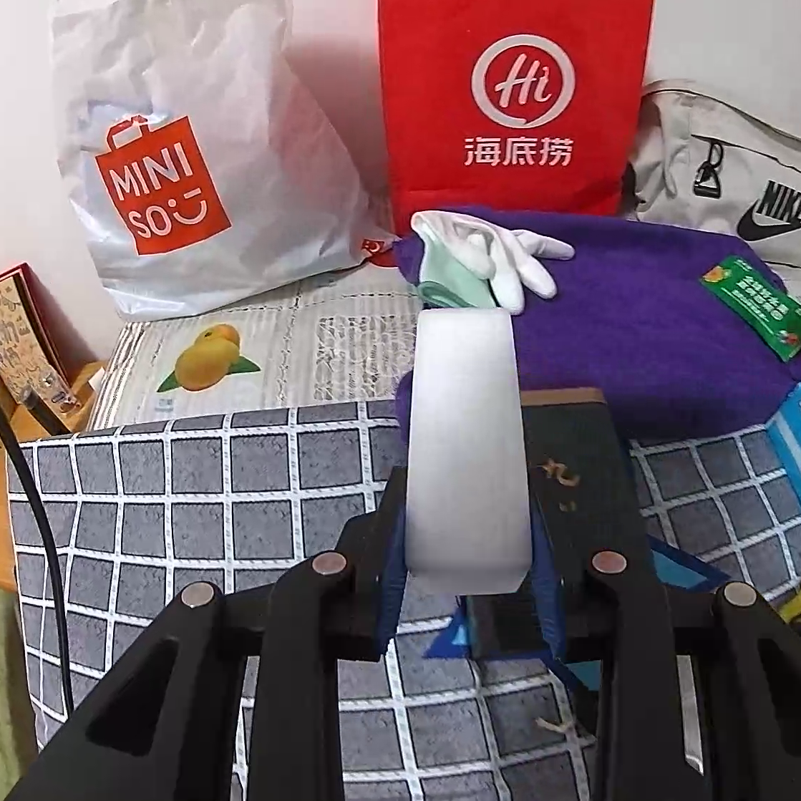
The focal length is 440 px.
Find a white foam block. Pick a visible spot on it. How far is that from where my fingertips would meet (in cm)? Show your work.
Where the fingertips would meet: pixel (465, 483), depth ≈ 13.1 cm
White foam block: pixel (467, 489), depth ≈ 10.2 cm
Ahead = object depth - fingertip depth = 10.2 - 13.1 = -2.9 cm
Right of the fingertips ≈ 0.1 cm
Down from the fingertips ≈ -0.6 cm
Straight-line distance = √(ahead² + right² + down²) = √((-2.9)² + 0.1² + (-0.6)²) = 3.0 cm
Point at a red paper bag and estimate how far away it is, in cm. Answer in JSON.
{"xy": [511, 60], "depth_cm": 28.4}
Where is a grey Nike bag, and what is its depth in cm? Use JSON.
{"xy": [710, 167], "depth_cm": 36.9}
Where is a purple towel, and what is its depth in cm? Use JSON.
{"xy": [630, 325], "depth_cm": 33.6}
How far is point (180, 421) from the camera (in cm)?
23.7
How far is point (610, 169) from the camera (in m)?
0.372
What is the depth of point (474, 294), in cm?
31.2
